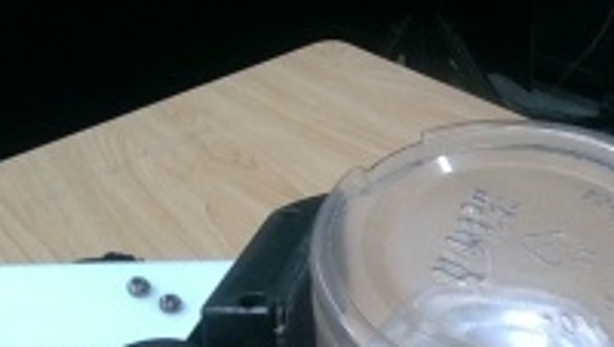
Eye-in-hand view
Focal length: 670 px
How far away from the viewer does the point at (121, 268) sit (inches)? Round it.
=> 6 in.
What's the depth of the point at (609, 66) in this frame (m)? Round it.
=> 1.57 m.
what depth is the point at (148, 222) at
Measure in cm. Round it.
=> 48 cm.
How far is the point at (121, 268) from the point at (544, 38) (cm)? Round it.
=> 168 cm.
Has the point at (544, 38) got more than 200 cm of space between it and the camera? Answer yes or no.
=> No.
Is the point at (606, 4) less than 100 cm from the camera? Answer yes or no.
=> No.
